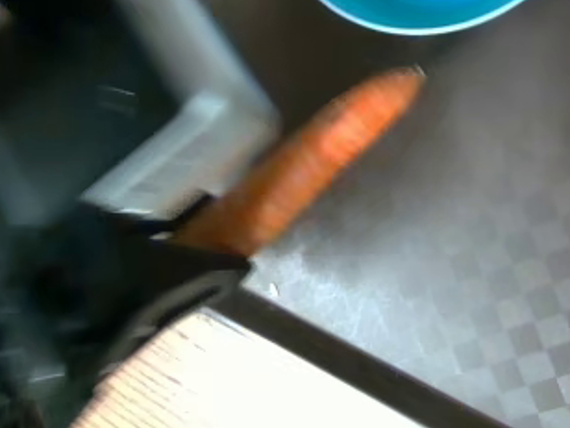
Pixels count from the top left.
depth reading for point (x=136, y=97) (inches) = 4.8
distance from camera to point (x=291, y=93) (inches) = 10.9
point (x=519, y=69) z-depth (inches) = 9.4
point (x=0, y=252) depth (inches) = 5.6
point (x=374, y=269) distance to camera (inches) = 10.5
